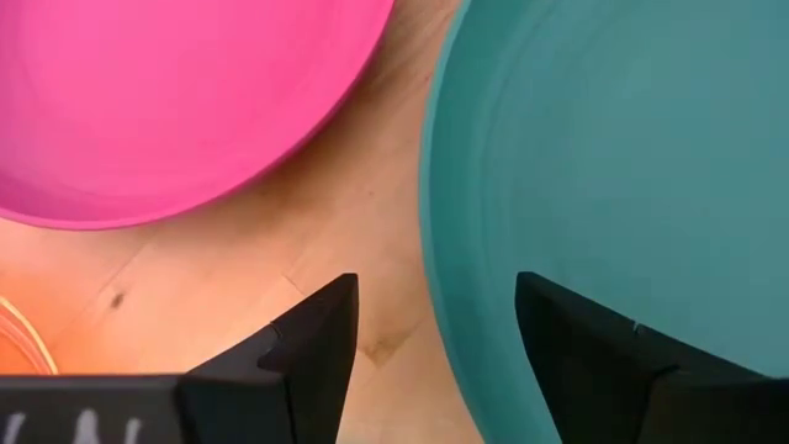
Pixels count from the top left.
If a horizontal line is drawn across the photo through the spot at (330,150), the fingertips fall below it.
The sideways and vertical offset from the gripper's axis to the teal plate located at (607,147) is 61 mm right and 35 mm up.
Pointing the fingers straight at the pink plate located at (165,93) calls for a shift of 100 mm left and 52 mm up.
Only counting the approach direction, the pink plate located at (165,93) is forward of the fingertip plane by 65 mm.
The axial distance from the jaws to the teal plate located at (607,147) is 39 mm.
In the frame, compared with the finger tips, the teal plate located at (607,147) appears higher.
